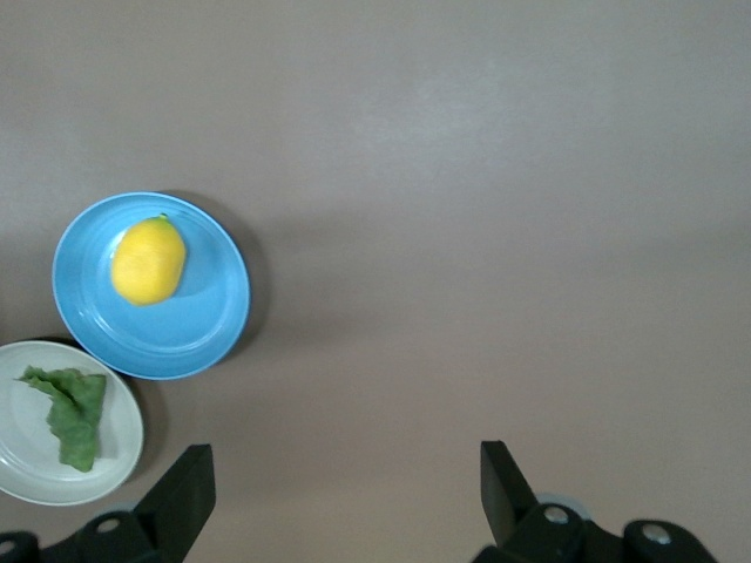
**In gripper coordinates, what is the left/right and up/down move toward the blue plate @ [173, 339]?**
20.4 centimetres to the left and 3.6 centimetres down

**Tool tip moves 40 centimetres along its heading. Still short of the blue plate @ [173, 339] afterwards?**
no

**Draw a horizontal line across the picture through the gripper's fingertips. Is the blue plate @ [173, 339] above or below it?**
above

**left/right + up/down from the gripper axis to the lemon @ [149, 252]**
19.6 centimetres to the left and 5.8 centimetres up

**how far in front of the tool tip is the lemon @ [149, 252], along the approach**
26.0 centimetres

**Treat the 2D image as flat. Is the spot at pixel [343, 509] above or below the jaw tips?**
below

